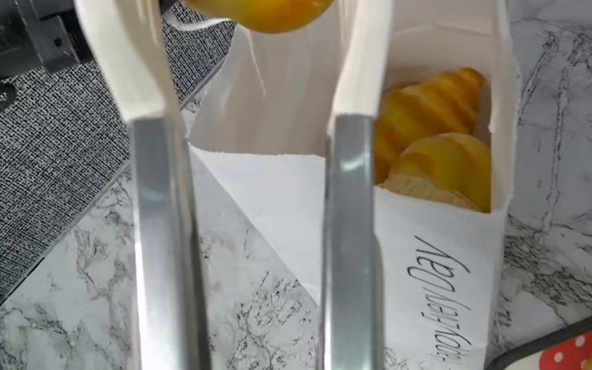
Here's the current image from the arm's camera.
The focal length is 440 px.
Say whether point x=257, y=297 sits closer to the lens than point x=118, y=204 does. Write 1 for yes and 0 for no. Answer: 1
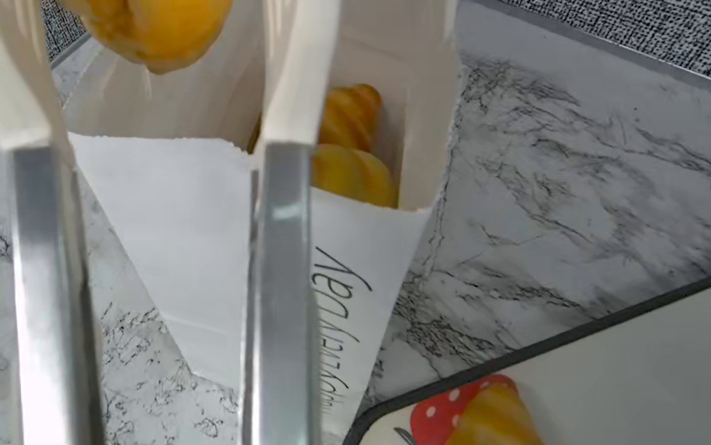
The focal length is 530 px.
Say whether the strawberry-print tray at pixel x=670, y=374 sits closer to the lens than the white paper bag at pixel x=182, y=221 does. Write 1 for yes and 0 for no. Answer: 0
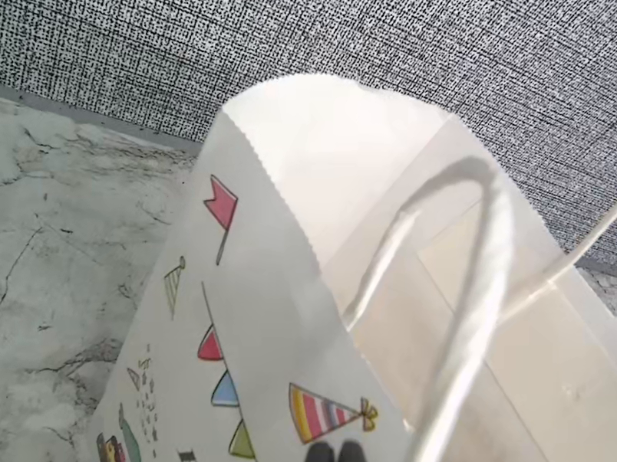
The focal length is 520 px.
Say whether point x=524, y=173 sits closer to the lens than point x=62, y=109 does. Write 1 for yes and 0 for no. Answer: 0
